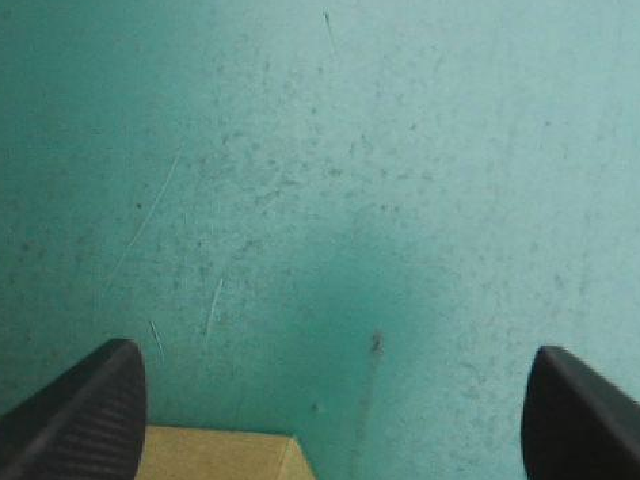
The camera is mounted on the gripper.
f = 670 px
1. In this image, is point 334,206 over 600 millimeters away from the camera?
nope
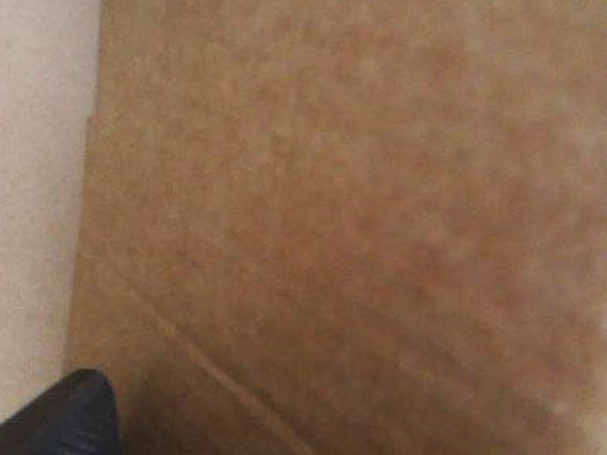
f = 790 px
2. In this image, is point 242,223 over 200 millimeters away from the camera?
nope
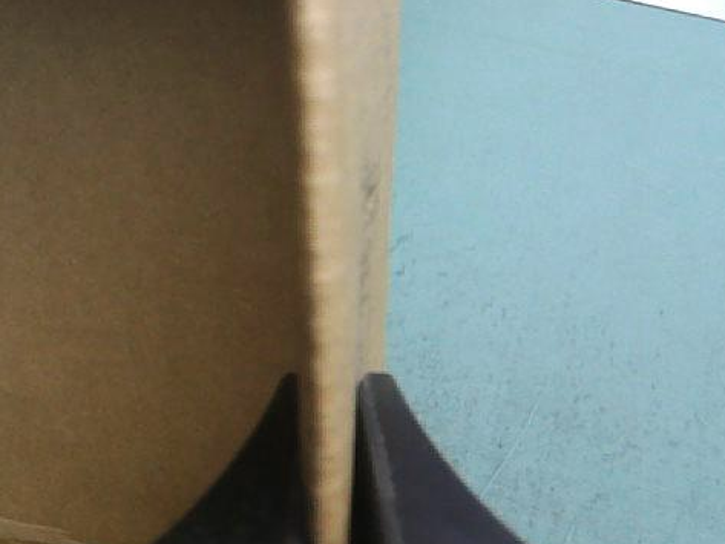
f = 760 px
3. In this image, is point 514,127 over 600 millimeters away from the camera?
nope
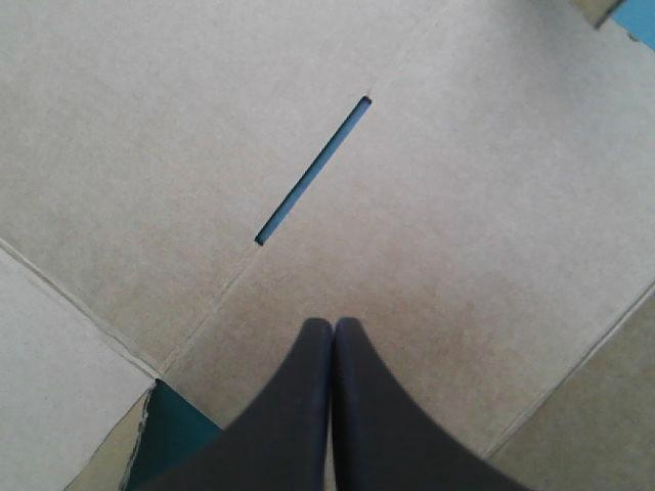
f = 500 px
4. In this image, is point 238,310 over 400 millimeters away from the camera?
nope
